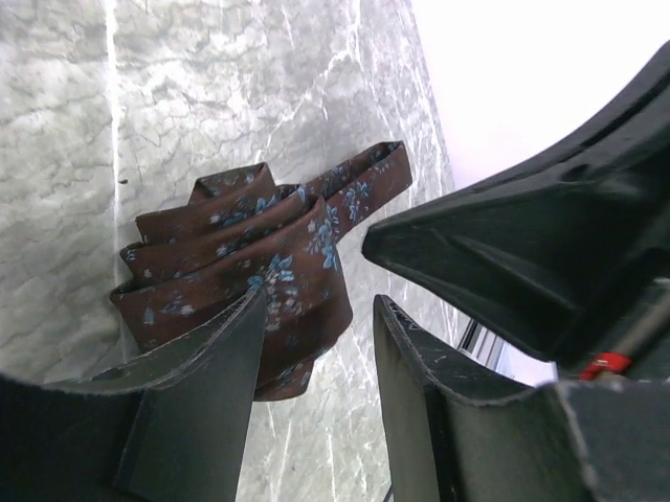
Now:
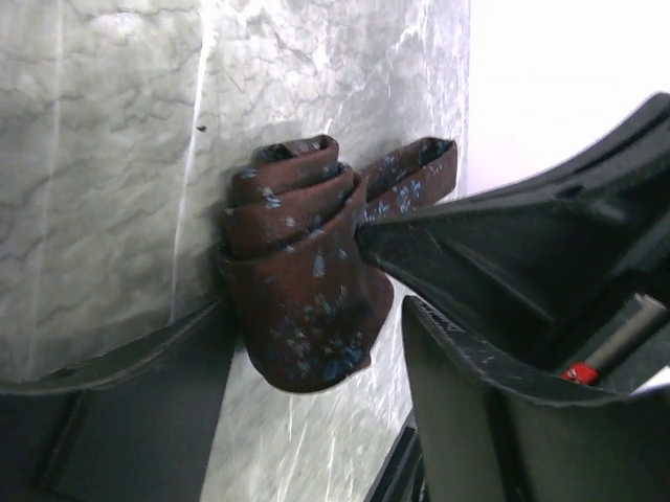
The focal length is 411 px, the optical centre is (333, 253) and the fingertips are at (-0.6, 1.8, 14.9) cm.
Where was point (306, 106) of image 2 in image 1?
[229, 144]
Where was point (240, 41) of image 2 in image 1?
[148, 107]
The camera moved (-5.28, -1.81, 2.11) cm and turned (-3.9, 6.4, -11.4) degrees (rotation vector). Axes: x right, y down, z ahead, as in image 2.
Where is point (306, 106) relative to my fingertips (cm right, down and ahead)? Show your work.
Same point in image 1: (229, 144)
Lens distortion: small
Corrected for the turn = (229, 144) rotated by (3.9, -6.4, 11.4) degrees = (204, 85)
Parallax in x = 204 - 306 = -102 px
Pixels from centre = 204 - 333 = -129 px
Depth = (focal length × move right - pixels from centre × move ahead) / parallax = (411 × (-5.28) - (-129) × 2.11) / (-102) = (-2170.08 - (-272.19)) / (-102) = -1897.89 / (-102) = 18.6 cm
Right of the camera = (x - centre x) × depth / focal length = (306 - 333) × 18.6 / 411 = -1.2 cm
Down from the camera = (y - centre y) × depth / focal length = (106 - 253) × 18.6 / 411 = -6.7 cm
From the fingertips = (right, down, depth) - fingertips = (-1.2, -6.7, 18.6) - (-0.6, 1.8, 14.9) = (-0.6, -8.5, 3.7) cm
Between the fingers? no
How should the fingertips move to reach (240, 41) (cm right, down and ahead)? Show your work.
Same point in image 1: (148, 107)
Lens distortion: small
Corrected for the turn = (148, 107) rotated by (3.9, -6.4, 11.4) degrees = (122, 24)
Parallax in x = 122 - 240 = -118 px
Pixels from centre = 122 - 333 = -211 px
Depth = (focal length × move right - pixels from centre × move ahead) / parallax = (411 × (-5.28) - (-211) × 2.11) / (-118) = (-2170.08 - (-445.21)) / (-118) = -1724.87 / (-118) = 14.6 cm
Right of the camera = (x - centre x) × depth / focal length = (240 - 333) × 14.6 / 411 = -3.3 cm
Down from the camera = (y - centre y) × depth / focal length = (41 - 253) × 14.6 / 411 = -7.5 cm
From the fingertips = (right, down, depth) - fingertips = (-3.3, -7.5, 14.6) - (-0.6, 1.8, 14.9) = (-2.7, -9.3, -0.3) cm
Between the fingers? no
